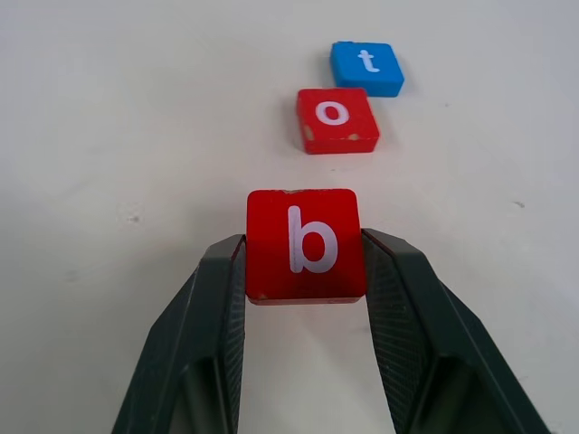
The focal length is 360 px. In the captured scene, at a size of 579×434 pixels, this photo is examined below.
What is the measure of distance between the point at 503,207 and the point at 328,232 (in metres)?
0.095

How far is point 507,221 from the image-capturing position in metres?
0.145

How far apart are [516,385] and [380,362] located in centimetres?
3.2

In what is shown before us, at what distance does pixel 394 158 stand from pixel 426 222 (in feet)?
0.111

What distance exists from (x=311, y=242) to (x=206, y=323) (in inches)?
1.66

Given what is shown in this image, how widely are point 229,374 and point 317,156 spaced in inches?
4.25

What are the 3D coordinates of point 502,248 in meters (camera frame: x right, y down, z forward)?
(0.085, 0.012, 0.138)

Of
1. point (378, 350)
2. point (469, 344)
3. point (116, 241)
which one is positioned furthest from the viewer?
point (116, 241)

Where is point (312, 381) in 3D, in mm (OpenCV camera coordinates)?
(7, 44, 95)

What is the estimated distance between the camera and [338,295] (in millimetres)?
93

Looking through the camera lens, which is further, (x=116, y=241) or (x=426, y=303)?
(x=116, y=241)

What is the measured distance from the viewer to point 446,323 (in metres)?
0.062

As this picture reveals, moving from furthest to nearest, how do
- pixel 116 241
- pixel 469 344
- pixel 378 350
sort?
1. pixel 116 241
2. pixel 378 350
3. pixel 469 344

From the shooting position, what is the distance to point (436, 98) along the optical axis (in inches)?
7.12

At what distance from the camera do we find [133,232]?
127mm

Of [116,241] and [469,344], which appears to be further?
[116,241]

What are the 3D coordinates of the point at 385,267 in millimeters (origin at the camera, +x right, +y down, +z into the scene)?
(23, 11, 80)

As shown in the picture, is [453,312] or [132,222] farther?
[132,222]

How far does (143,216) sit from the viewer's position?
0.132m

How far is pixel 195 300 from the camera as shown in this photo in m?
0.067

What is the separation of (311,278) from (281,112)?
9.7 cm

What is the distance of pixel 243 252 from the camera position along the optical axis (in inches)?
3.71

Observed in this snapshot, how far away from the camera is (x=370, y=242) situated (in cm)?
9.2
